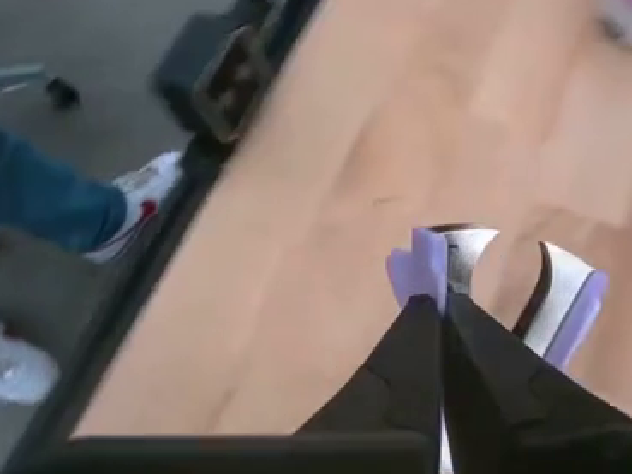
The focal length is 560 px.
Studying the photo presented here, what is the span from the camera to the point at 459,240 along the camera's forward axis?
0.400 feet

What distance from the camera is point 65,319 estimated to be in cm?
121.7

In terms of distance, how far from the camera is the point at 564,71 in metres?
0.282

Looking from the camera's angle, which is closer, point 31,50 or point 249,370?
point 249,370

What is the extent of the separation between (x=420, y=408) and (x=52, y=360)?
1.248 metres

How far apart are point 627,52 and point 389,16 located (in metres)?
0.133

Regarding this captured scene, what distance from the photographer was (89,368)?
0.870 feet

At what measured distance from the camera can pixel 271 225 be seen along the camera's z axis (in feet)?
0.910

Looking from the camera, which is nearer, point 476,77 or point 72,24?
point 476,77

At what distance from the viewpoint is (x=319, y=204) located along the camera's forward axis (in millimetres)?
277

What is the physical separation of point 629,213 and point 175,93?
0.217 m

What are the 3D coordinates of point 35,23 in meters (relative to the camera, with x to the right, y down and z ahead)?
(-0.726, -0.561, 1.536)

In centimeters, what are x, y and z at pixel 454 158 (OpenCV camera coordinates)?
(7.1, -4.0, 27.4)

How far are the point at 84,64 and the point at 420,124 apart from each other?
138.0 centimetres

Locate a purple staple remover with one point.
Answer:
(574, 319)

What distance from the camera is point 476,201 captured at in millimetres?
264

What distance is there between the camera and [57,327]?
121.4cm

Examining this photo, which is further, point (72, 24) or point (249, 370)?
point (72, 24)
